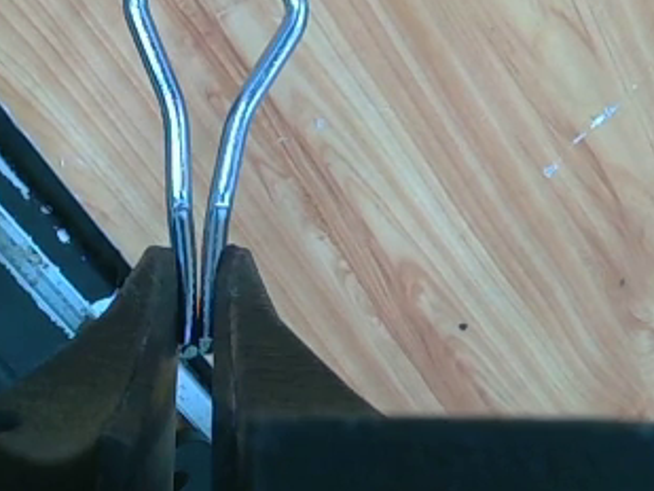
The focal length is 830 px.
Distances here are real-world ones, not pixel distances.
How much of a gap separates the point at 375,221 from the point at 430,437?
26.3 centimetres

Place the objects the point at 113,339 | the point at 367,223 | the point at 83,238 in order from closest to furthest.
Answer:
the point at 113,339 < the point at 83,238 < the point at 367,223

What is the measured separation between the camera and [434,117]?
0.30 metres

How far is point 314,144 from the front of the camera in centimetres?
27.8

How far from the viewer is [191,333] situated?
0.13 meters

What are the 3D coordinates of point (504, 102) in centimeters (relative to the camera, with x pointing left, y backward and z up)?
(-6.5, -31.0, 5.3)

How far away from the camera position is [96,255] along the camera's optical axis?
25.3cm

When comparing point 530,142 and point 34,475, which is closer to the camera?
point 34,475

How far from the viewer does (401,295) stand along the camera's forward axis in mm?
309

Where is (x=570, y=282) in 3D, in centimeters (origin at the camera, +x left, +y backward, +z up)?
(-9.7, -34.5, -1.4)

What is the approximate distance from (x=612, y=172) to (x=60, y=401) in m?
0.30

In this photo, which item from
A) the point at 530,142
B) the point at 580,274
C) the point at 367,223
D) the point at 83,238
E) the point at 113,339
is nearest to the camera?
the point at 113,339

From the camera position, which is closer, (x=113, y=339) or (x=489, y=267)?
(x=113, y=339)

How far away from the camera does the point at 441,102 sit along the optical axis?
29.7cm

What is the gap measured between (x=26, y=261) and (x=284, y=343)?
168 millimetres

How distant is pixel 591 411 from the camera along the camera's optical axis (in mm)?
368

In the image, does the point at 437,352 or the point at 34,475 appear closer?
the point at 34,475

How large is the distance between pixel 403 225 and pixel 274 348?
20.7 cm

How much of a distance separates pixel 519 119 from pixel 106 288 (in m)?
0.16

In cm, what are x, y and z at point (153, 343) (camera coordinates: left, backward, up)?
(2.1, -9.9, -1.2)

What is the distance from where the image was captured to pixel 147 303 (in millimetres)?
112

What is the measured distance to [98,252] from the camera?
0.25 metres
